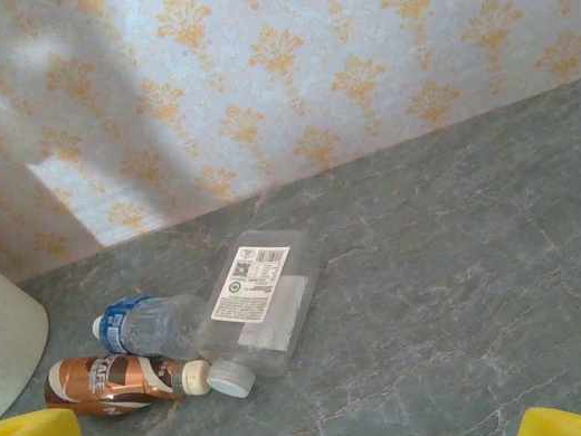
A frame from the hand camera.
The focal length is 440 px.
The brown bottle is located 36.8 centimeters from the end effector's fingertips.
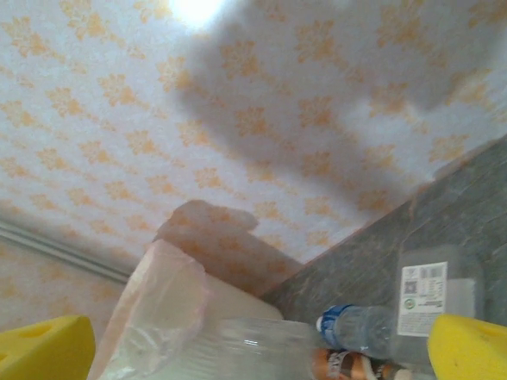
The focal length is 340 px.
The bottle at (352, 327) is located 39.0 centimeters from the end effector's fingertips.
